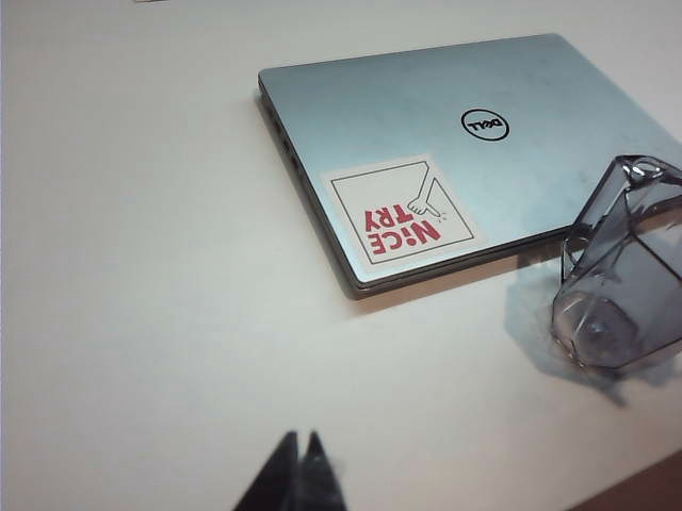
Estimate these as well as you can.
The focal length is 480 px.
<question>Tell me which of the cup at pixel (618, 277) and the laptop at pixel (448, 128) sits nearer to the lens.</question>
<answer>cup</answer>
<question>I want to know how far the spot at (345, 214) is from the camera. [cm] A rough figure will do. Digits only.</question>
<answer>33</answer>
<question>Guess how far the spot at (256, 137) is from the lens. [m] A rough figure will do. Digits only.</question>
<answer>0.39</answer>
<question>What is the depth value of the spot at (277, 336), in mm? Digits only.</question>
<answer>288</answer>
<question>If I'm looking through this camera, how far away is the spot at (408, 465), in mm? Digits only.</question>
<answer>253</answer>
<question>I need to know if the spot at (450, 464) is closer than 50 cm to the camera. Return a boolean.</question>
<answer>True</answer>
